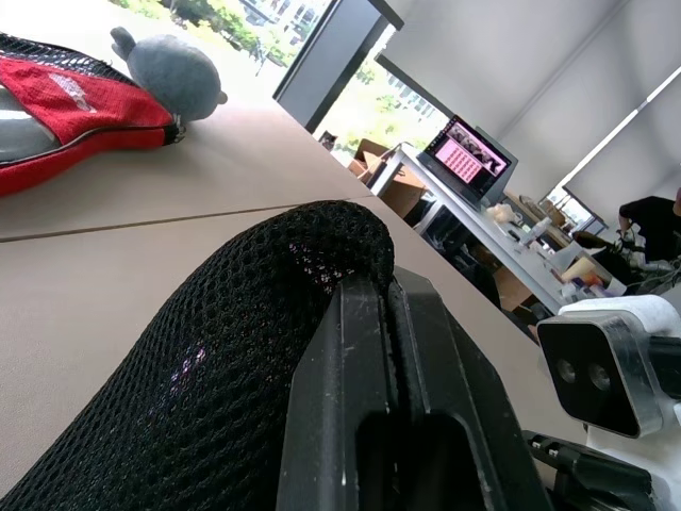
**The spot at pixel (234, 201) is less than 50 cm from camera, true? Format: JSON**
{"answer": true}

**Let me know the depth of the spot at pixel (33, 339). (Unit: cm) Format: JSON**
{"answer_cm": 16.4}

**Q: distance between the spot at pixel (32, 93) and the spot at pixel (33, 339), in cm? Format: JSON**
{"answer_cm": 16.2}

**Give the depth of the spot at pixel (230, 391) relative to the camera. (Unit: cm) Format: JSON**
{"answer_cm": 8.7}

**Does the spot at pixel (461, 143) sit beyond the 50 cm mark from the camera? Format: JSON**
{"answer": true}

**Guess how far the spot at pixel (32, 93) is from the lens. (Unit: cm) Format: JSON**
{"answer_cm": 24.3}

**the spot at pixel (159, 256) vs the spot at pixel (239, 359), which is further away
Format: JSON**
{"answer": "spot at pixel (159, 256)"}

